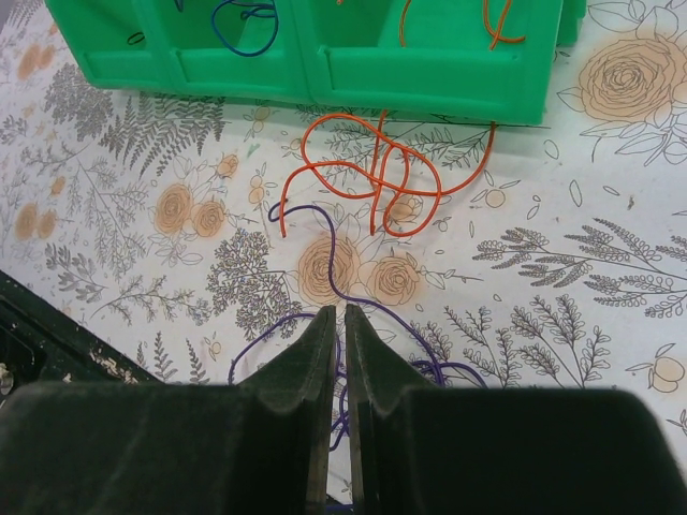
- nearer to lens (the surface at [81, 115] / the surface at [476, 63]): The surface at [476, 63]
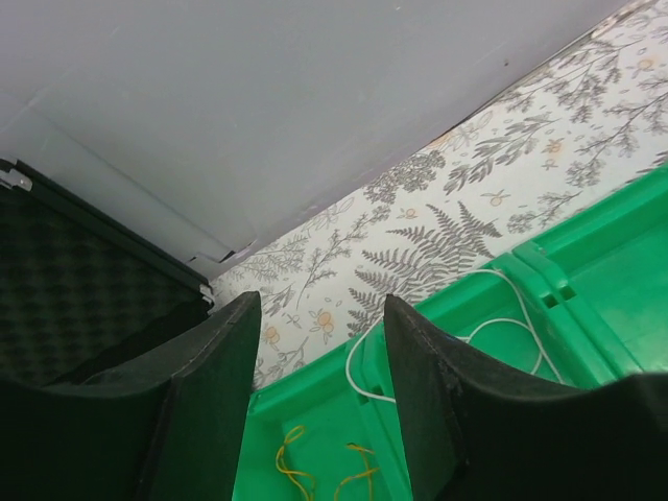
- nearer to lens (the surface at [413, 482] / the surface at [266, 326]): The surface at [413, 482]
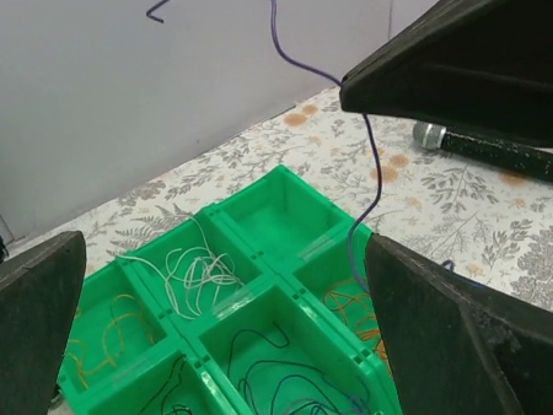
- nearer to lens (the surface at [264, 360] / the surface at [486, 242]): The surface at [264, 360]
